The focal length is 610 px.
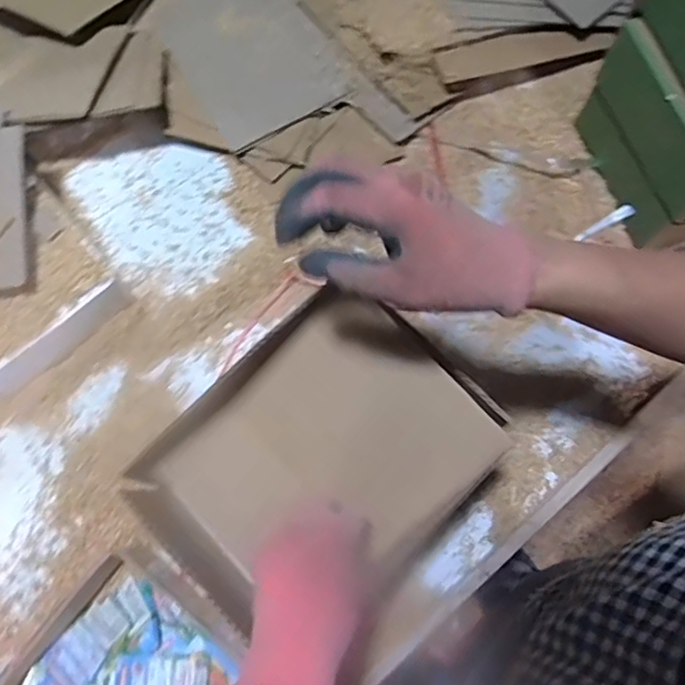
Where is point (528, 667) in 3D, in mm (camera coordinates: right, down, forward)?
(97, 170, 317)

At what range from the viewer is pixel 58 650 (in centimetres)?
57.6

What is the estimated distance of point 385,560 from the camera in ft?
1.559

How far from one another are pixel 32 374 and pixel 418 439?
43.1 cm

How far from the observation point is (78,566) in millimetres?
614

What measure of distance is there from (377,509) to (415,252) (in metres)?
0.237

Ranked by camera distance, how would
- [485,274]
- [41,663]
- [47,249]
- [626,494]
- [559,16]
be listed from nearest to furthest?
[485,274] → [41,663] → [47,249] → [559,16] → [626,494]

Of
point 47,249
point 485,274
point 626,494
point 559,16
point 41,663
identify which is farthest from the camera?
point 626,494

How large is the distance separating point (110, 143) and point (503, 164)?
491mm

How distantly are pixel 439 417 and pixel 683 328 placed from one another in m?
0.184

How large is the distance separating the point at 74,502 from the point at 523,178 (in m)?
0.632

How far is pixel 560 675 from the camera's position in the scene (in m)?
0.292

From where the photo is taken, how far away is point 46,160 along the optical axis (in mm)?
757

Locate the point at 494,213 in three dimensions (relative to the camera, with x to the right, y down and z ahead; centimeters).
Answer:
(18.2, -15.5, 72.9)

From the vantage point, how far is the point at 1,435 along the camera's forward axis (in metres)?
0.679

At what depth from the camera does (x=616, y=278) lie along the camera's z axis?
0.353 meters

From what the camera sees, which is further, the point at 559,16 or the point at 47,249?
the point at 559,16

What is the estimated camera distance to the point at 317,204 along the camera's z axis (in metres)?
0.338

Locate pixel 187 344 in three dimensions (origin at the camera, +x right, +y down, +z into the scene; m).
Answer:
(-0.177, 0.003, 0.694)

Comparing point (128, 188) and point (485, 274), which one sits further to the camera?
point (128, 188)

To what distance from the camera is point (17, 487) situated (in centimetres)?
66.6

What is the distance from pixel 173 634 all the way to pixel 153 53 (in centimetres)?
65.1

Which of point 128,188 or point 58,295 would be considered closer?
point 58,295
